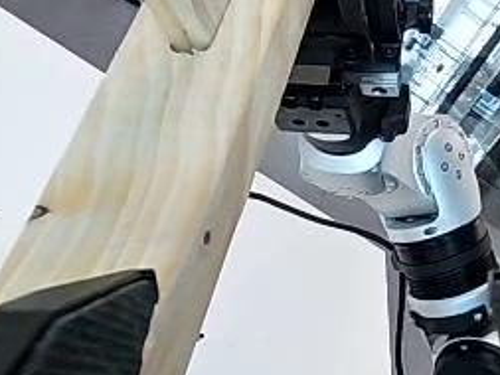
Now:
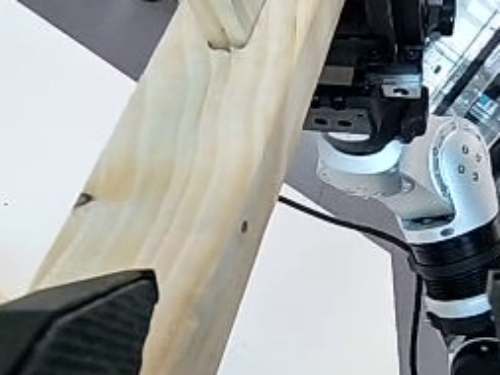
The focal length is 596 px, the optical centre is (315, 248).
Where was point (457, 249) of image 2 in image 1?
[440, 248]
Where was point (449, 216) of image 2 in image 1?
[432, 214]
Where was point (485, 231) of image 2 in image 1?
[467, 230]
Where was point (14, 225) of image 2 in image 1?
out of view
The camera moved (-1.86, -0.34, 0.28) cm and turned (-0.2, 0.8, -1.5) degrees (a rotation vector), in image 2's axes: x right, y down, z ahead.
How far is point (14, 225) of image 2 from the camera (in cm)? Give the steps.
Match in image 1: out of view, so can't triangulate
Estimated depth ≈ 40.5 cm
